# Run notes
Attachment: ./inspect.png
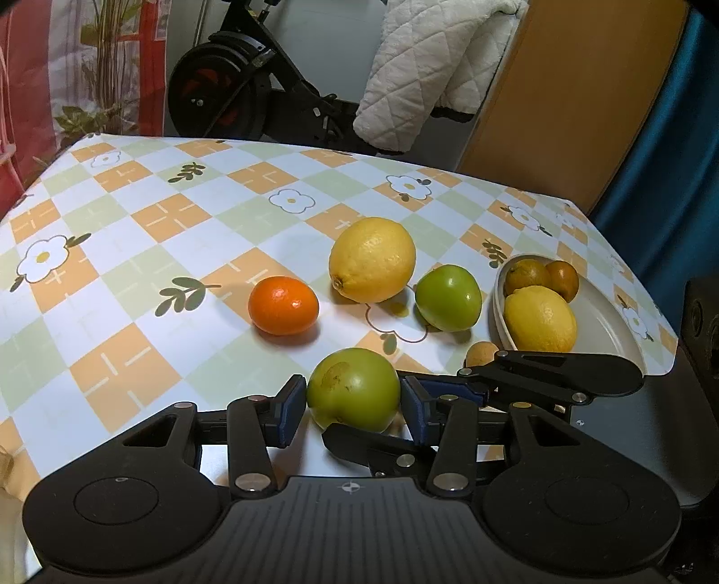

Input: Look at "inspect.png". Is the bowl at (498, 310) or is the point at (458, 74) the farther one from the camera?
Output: the point at (458, 74)
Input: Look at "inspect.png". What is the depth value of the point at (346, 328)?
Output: 22.2cm
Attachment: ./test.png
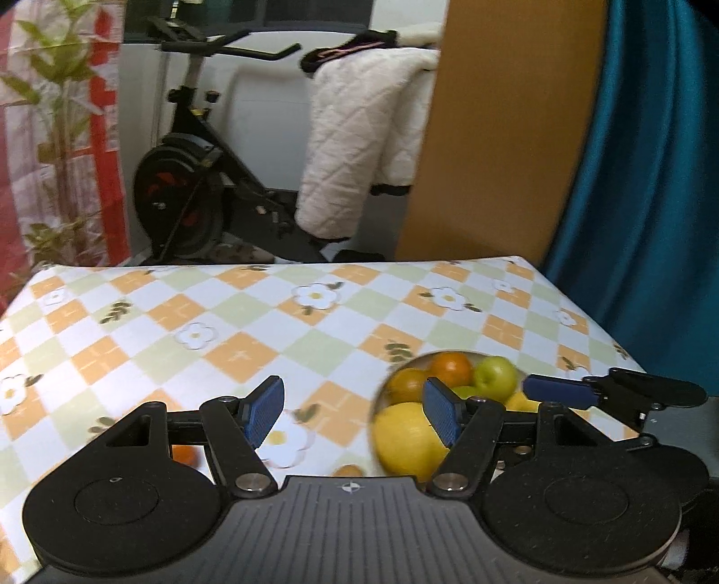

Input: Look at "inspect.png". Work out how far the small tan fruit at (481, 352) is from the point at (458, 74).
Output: 72.7cm
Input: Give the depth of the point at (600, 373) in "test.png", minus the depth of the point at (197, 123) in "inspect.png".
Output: -67.1cm
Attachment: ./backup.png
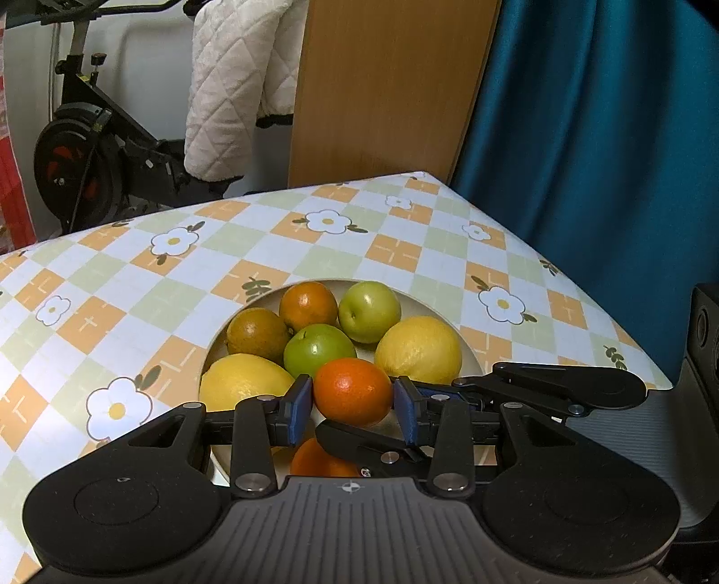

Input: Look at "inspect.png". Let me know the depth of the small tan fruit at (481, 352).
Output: 20.9cm
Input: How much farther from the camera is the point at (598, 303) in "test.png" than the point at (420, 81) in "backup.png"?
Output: 7.8cm
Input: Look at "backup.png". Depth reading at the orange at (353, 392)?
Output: 14.1cm
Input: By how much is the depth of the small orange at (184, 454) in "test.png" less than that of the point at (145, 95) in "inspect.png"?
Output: 46.2cm
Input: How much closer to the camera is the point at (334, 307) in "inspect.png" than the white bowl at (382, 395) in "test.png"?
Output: 3.7cm
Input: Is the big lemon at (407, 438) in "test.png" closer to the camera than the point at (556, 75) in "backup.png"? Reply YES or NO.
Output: YES
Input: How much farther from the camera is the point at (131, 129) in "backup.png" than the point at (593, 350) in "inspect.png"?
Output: 48.1cm
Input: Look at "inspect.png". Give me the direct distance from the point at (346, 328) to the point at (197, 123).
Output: 119.7cm
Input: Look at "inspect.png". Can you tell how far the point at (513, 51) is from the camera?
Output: 43.8cm
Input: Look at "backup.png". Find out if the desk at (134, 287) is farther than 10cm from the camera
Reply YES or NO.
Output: YES
